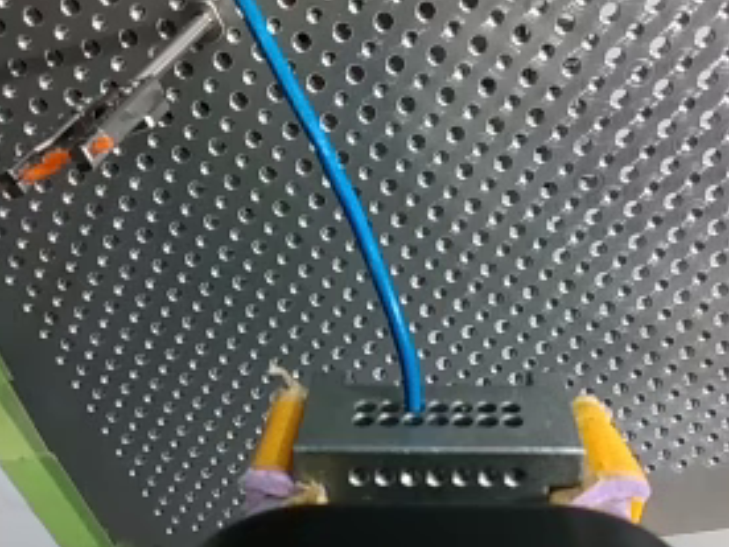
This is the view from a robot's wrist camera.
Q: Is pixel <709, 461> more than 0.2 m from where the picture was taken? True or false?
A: True
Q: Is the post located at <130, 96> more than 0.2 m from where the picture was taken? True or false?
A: True
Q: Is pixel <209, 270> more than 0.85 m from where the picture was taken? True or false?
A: False
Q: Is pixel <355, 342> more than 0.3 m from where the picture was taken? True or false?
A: True
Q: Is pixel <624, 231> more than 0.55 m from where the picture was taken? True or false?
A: False
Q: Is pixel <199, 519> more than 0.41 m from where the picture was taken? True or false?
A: True
